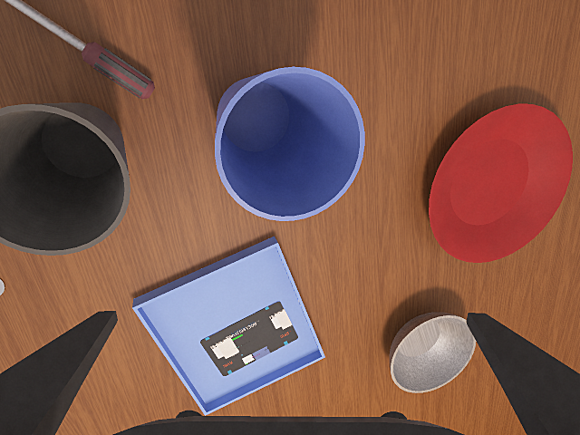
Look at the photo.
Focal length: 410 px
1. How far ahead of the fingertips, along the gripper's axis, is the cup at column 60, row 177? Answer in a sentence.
In the pointing direction, the distance still to close between the jaws and the cup at column 60, row 177 is 6.8 inches.
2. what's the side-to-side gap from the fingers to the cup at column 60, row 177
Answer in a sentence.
With respect to the gripper tips, the lateral displacement of the cup at column 60, row 177 is 6.5 inches to the left.
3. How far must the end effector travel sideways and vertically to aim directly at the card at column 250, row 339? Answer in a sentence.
You point straight at the card at column 250, row 339 after moving 1.6 inches to the left and 7.9 inches down.
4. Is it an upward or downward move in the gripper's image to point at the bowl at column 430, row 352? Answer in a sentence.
For pointing at the bowl at column 430, row 352, the required shift in the wrist image is down.
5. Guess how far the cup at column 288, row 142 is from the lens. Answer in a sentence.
In camera coordinates, the cup at column 288, row 142 has a depth of 12.7 inches.
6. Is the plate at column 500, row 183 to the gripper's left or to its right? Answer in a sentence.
To grasp the plate at column 500, row 183, the jaws have to slide right.
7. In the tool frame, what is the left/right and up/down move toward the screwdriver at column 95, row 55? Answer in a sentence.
To face the screwdriver at column 95, row 55 head-on, the hand should translate 5.1 inches to the left and 2.5 inches up.
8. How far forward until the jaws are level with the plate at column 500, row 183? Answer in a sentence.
Counting only the direction the gripper points, the plate at column 500, row 183 is ahead of the jaw tips by 11.3 inches.
